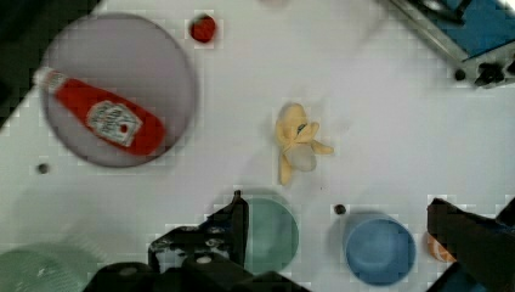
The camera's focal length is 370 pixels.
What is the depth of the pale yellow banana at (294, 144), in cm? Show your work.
True span ~ 9.7 cm
Endpoints: (278, 118), (309, 169)
Span in the image = sqrt((309 - 278)**2 + (169 - 118)**2) = 60 px
Distance = focal length * true span / span in the image = 370 * 9.7 / 60 = 59.8 cm
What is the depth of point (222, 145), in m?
0.600
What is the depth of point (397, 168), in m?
0.623
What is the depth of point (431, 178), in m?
0.626
